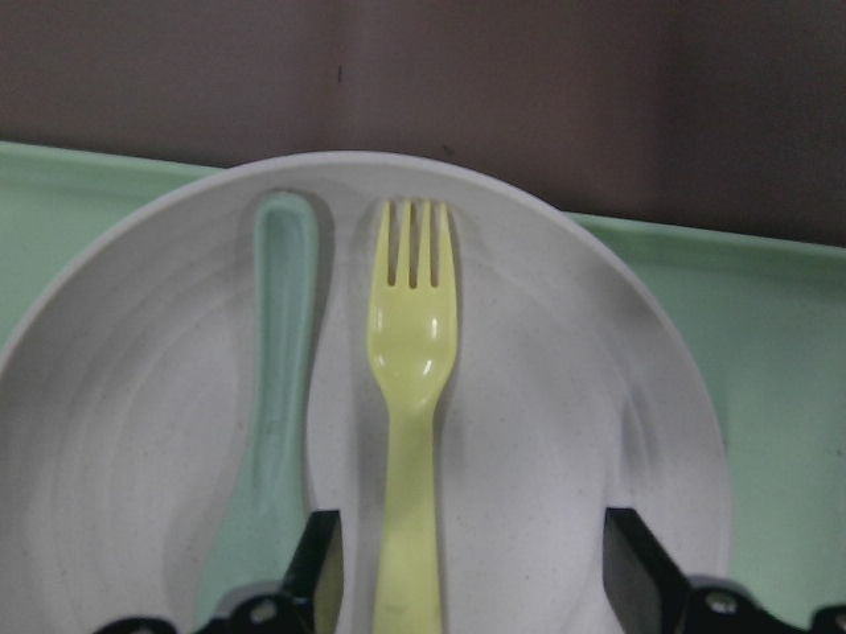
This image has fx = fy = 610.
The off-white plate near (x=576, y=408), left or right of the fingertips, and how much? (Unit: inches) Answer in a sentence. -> With respect to the gripper tips, the lateral displacement of the off-white plate near (x=576, y=408) is 1.3 inches right.
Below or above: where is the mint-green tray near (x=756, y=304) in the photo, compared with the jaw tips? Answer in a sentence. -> In the photo, the mint-green tray near (x=756, y=304) is above the jaw tips.
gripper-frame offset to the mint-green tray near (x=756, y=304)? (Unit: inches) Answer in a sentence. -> In the end effector's own frame, reaching the mint-green tray near (x=756, y=304) takes a move of 3.5 inches right, 2.3 inches up and 1.4 inches forward.
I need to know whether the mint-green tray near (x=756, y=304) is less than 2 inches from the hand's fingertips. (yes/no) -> No.
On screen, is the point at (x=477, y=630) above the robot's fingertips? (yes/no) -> No.
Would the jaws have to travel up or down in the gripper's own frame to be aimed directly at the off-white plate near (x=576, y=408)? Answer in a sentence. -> For pointing at the off-white plate near (x=576, y=408), the required vertical shift in the end effector's frame is up.
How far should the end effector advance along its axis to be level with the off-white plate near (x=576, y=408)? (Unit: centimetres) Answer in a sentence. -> In the gripper's forward direction, the gap from the tips to the off-white plate near (x=576, y=408) measures 2.4 centimetres.
